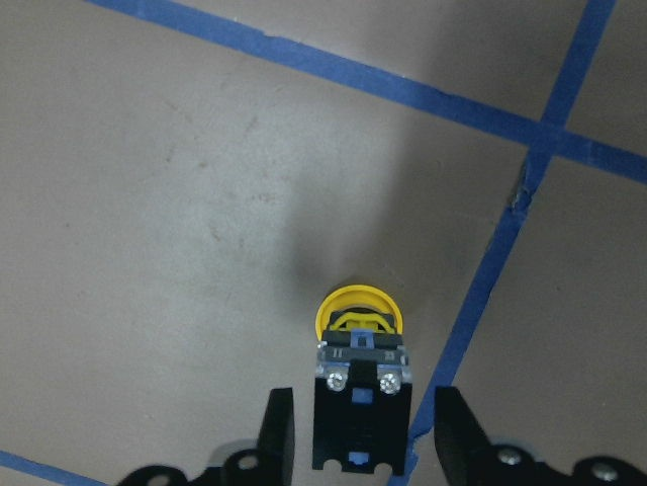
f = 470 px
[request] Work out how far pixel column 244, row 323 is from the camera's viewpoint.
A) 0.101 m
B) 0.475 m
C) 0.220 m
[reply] C
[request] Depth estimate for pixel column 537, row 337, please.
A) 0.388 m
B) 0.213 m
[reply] B
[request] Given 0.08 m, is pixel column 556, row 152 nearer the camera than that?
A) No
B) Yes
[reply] A
